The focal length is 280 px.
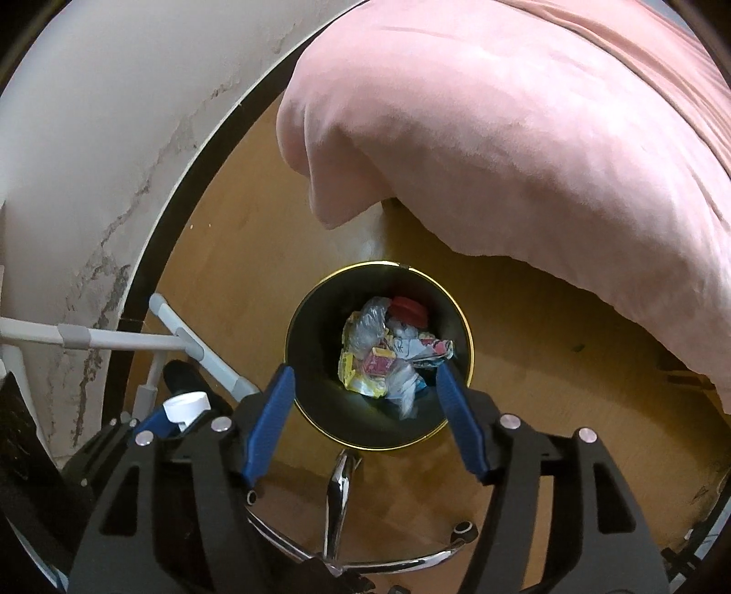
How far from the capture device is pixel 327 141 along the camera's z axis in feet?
0.79

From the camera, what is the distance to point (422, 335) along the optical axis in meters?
0.48

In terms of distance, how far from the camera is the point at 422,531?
49.0cm

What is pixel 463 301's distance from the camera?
557 millimetres

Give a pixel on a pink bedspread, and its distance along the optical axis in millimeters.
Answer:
(525,136), 158 millimeters

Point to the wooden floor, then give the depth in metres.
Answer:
[237,255], 0.685 metres

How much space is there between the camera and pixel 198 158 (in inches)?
26.55

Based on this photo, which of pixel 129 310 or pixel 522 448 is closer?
pixel 522 448

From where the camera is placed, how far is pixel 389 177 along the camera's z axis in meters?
0.28

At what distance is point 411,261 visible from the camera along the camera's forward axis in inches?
23.28

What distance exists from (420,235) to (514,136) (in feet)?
1.43

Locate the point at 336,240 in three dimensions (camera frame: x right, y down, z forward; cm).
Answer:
(-6.9, -13.6, 63.2)

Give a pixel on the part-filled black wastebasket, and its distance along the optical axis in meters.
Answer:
(292, 328), 0.366 meters

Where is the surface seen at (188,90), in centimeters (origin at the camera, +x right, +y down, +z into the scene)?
(-50.5, -59.1, 50.3)

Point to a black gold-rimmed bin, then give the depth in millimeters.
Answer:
(320, 424), 335 millimeters

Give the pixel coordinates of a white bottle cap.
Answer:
[188, 406]

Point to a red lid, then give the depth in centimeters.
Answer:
[406,310], 46.4 centimeters

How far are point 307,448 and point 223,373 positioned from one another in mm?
278

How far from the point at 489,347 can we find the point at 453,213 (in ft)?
1.18

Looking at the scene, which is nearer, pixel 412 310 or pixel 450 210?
pixel 450 210

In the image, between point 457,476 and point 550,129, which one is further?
point 457,476

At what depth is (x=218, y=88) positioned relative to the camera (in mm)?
584

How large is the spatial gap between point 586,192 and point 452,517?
67.3 centimetres
